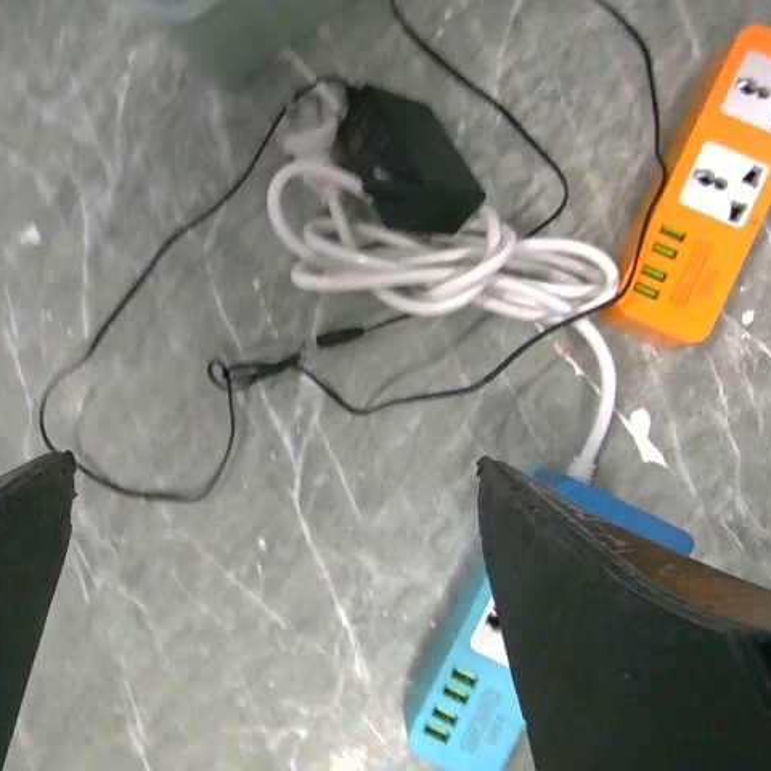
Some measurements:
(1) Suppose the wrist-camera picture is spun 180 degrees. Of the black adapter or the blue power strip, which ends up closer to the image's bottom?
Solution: The black adapter.
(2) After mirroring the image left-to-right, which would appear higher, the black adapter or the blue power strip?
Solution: The black adapter.
